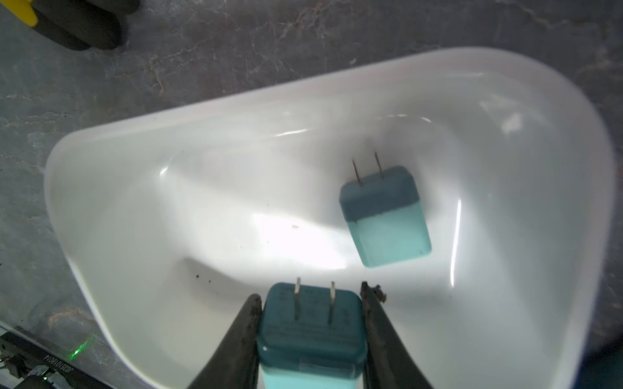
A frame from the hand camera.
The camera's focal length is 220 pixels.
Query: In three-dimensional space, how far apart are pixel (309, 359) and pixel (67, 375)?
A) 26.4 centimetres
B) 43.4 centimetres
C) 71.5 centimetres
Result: B)
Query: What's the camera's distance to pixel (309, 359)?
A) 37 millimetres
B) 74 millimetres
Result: B)
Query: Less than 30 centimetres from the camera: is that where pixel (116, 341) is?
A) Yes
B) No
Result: A)
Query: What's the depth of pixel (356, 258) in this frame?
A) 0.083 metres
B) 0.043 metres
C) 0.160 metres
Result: C)
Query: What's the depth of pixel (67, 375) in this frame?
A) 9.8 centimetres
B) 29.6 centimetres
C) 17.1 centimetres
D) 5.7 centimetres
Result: B)
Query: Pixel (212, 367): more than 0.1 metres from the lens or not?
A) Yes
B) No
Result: B)
